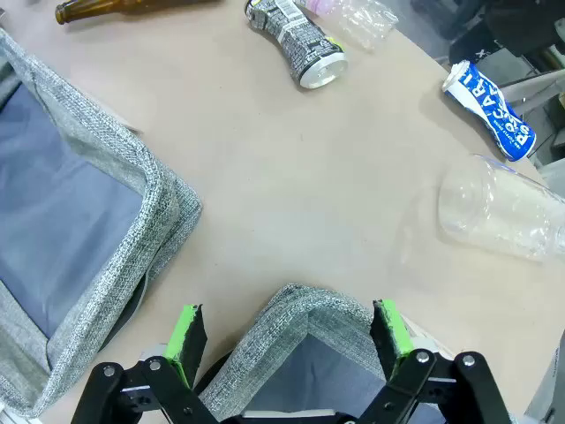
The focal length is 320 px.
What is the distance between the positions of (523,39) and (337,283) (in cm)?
115.1

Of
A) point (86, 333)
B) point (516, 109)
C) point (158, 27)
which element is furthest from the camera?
point (516, 109)

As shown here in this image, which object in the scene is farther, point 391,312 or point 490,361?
point 490,361

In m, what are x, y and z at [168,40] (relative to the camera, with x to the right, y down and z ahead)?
(-0.121, -0.188, 0.283)

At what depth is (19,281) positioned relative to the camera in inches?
8.70

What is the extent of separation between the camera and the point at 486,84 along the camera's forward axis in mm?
287

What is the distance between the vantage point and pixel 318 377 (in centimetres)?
24.9

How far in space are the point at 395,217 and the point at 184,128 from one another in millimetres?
213

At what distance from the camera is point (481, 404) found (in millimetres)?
67

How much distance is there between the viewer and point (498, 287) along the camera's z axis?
0.300 meters

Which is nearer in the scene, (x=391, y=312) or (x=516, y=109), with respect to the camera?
(x=391, y=312)

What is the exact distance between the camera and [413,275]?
28.5 centimetres

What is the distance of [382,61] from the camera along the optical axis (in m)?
0.318

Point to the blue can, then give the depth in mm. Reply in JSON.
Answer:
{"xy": [491, 110], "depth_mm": 294}

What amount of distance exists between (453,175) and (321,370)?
240 mm

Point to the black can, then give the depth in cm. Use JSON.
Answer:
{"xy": [297, 40], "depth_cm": 25.8}

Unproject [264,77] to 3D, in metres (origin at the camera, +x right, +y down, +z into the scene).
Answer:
(-0.018, -0.139, 0.292)

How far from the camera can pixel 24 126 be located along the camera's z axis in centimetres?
23.8

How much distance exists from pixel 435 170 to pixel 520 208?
0.328 feet
